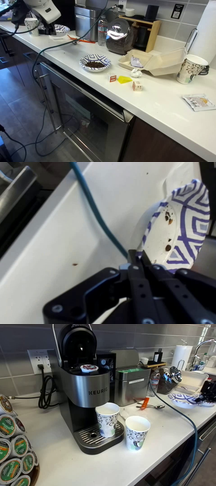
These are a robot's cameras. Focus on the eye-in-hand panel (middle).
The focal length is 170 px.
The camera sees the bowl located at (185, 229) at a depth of 24.1 cm.
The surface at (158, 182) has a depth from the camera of 34.1 cm.
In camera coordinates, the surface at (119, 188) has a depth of 27.1 cm.
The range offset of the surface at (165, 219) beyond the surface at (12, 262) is 3.1 cm.
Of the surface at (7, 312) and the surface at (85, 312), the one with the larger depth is the surface at (7, 312).
